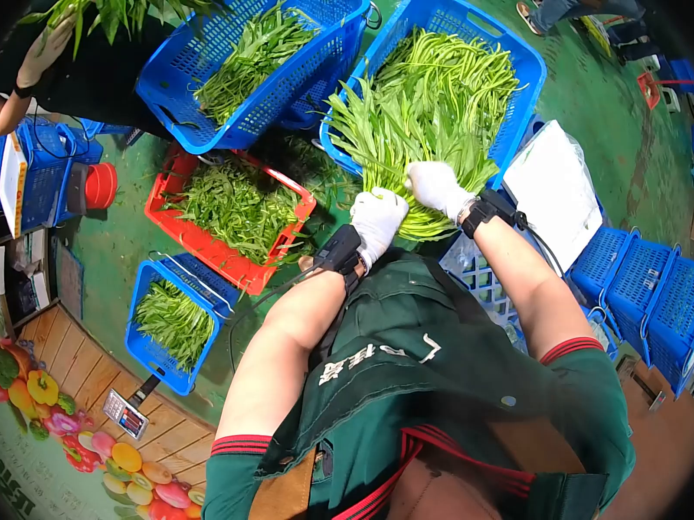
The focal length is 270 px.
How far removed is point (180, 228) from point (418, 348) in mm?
1071

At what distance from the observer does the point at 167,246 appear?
4.157 ft

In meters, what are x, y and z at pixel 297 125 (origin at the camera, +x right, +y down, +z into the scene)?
(-0.162, -0.449, 0.797)

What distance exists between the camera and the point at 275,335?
0.27m

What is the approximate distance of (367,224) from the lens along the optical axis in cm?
41.2

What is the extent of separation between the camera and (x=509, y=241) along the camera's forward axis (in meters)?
0.31

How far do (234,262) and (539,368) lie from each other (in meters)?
1.06

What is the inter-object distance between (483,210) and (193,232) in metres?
1.06

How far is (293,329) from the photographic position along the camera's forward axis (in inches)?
10.93

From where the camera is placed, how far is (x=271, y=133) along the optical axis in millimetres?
1078

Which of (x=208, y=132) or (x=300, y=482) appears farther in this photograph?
(x=208, y=132)

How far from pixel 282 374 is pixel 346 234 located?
7.38 inches

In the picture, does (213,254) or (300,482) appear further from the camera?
(213,254)

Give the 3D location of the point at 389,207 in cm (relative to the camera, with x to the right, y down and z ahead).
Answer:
(6.9, -8.5, 42.8)

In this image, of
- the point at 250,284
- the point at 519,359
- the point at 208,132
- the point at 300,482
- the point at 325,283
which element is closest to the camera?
the point at 300,482

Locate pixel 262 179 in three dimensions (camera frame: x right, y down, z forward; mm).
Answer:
(-323, -314, 963)

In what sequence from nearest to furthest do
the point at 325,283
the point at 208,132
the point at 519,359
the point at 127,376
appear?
the point at 519,359 → the point at 325,283 → the point at 208,132 → the point at 127,376

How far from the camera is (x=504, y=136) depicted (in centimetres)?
57.6

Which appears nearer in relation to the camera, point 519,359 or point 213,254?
point 519,359

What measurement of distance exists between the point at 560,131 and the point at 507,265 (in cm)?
96.2

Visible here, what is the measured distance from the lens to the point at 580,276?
0.92 meters

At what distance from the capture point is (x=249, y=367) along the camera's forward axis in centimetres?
22.9

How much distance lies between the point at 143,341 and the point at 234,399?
4.509ft
